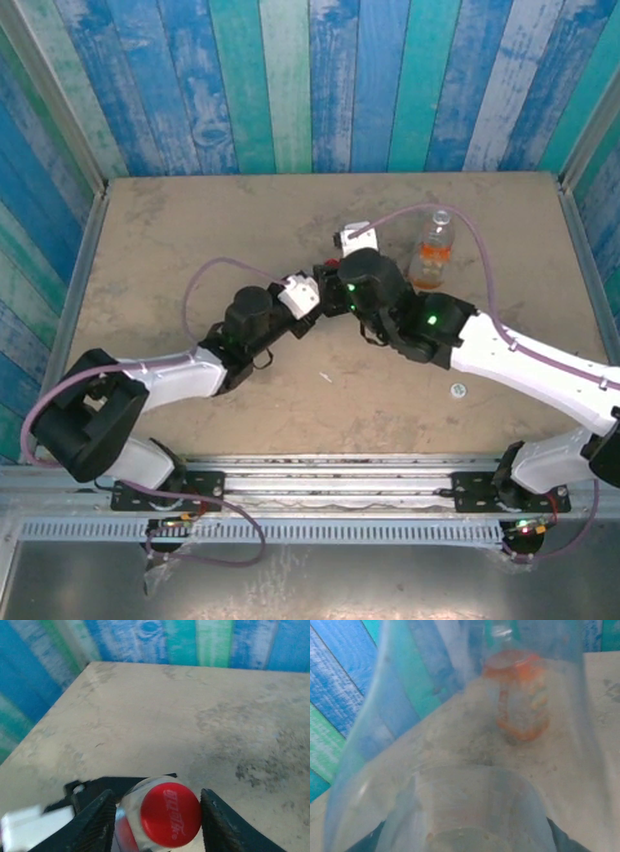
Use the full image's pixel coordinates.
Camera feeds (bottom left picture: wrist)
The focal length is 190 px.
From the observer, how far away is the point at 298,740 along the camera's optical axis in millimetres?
374

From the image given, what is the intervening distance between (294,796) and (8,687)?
0.75 meters

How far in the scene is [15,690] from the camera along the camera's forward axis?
57.3 cm

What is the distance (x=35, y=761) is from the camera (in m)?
0.50

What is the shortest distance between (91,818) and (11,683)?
26.11 inches

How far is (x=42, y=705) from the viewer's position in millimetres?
662

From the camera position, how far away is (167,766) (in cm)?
40.4

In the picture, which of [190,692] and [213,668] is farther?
[213,668]

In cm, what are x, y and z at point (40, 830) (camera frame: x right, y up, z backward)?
(-5.2, -4.4, -8.6)

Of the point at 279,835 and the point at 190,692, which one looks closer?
the point at 279,835

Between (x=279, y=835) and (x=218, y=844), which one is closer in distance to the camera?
(x=218, y=844)

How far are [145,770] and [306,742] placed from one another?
32.8cm

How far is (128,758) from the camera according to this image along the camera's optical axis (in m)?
0.44

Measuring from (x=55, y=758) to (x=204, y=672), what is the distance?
47.3 cm

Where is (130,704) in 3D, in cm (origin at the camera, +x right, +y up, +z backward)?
(-7.0, 8.7, -54.3)

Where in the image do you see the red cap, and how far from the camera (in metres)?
(170, 815), 0.085 metres

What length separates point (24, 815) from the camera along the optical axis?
85 mm

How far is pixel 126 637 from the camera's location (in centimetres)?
61.9
